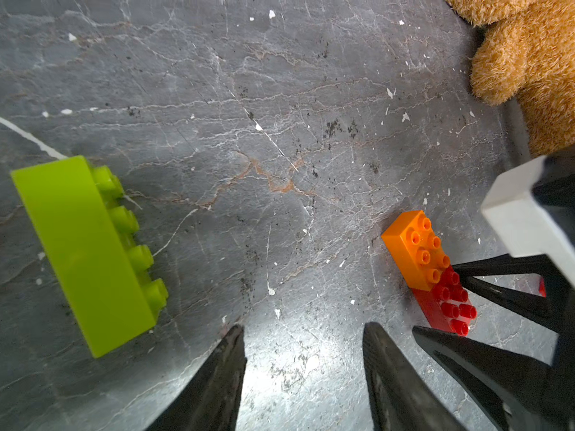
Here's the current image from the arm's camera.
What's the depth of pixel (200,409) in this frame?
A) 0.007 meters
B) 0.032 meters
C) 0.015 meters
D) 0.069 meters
D
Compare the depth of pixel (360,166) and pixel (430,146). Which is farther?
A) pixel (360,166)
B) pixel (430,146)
B
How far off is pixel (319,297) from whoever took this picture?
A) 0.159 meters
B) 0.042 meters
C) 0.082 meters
A
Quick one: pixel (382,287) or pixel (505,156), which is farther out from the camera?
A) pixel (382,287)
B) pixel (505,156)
B
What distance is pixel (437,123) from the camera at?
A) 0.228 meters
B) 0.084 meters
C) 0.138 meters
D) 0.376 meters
A
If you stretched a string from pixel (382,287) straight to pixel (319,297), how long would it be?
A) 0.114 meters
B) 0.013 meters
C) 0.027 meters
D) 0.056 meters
D
